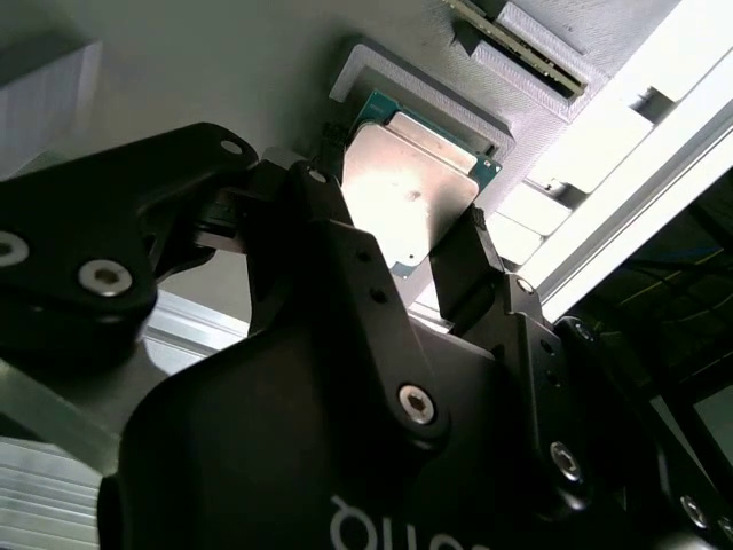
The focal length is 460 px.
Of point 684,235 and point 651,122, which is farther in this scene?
point 684,235

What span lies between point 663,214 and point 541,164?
0.057m

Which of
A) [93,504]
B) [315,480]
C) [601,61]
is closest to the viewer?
[315,480]

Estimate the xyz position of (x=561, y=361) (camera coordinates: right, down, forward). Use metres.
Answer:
(0.044, 0.020, 0.101)

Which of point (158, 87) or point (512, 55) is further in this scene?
point (158, 87)

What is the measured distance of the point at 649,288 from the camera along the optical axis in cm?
124.5

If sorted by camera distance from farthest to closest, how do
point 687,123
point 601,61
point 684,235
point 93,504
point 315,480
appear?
point 684,235 → point 93,504 → point 687,123 → point 601,61 → point 315,480

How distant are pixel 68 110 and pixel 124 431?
0.408 ft

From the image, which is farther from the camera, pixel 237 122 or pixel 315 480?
pixel 237 122

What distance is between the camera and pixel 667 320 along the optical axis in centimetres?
132.5

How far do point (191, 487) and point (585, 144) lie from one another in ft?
0.535

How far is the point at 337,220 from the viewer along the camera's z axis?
0.332ft

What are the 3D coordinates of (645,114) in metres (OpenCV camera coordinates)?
(0.096, -0.055, 0.154)

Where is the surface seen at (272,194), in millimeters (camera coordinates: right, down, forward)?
(-22, -19, 110)

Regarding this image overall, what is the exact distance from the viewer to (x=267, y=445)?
6.1 centimetres

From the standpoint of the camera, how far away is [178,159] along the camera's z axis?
0.094 metres

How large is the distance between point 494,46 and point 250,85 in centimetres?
7.6

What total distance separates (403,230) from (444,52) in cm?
5.6

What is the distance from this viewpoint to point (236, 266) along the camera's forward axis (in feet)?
0.632

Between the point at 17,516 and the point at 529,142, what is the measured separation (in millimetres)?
491

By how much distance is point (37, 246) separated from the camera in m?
0.062

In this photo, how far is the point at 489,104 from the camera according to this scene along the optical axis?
145mm

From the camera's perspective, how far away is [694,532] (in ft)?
0.258
